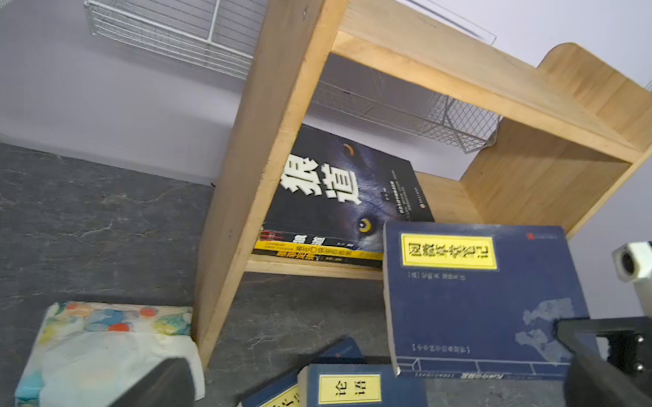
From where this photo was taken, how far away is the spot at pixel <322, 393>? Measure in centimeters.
I'd say 49.5 cm.
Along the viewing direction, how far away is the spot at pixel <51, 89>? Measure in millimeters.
Its depth is about 617 mm.
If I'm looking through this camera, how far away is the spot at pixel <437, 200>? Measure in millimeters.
570 mm.
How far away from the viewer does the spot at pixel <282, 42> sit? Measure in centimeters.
Close to 31.0 cm.
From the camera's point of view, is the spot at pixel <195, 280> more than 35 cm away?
Yes
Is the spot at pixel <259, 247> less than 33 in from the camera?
Yes
